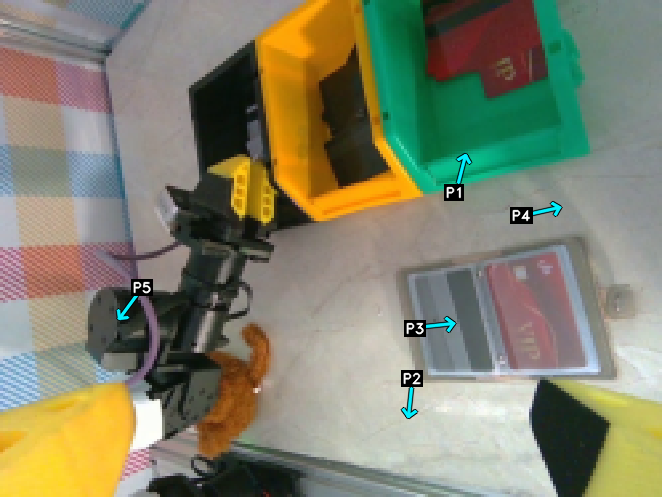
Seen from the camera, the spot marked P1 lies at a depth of 30 cm.
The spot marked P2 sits 40 cm from the camera.
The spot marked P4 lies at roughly 30 cm from the camera.
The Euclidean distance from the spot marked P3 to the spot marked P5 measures 28 cm.
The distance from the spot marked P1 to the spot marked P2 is 25 cm.
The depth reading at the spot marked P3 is 35 cm.
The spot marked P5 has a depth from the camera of 34 cm.
